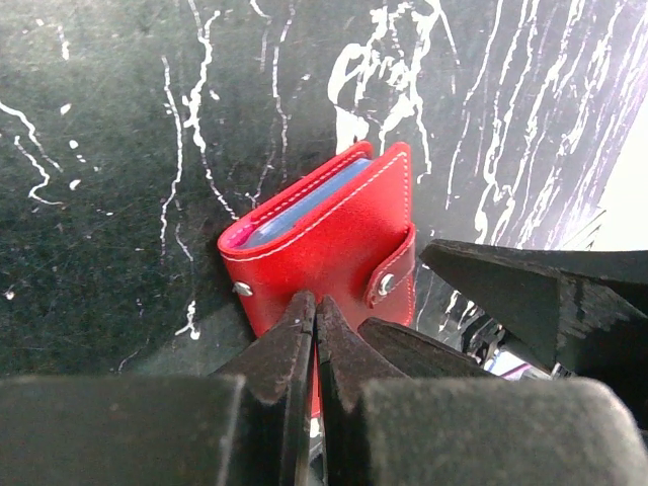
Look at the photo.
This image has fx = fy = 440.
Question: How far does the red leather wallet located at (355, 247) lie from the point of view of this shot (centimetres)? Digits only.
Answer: 15.9

